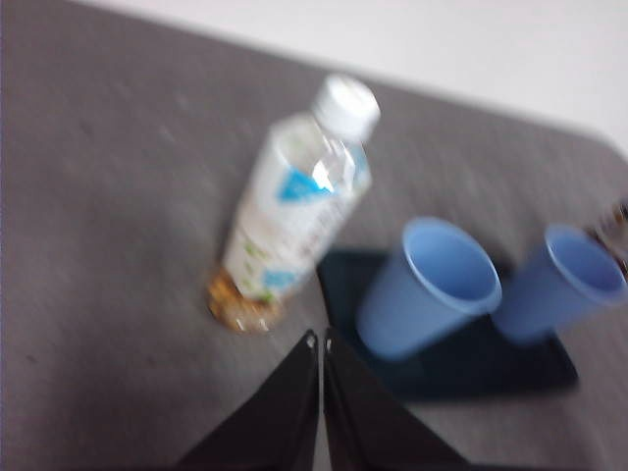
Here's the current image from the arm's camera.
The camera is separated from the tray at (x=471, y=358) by 16.7 in.
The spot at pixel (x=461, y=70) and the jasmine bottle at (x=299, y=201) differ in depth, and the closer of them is the jasmine bottle at (x=299, y=201).
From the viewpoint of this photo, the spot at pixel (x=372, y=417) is 3.1 in away.
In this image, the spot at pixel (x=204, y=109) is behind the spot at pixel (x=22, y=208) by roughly 6.5 in.
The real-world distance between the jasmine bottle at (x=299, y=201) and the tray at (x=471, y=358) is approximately 10.6 in.
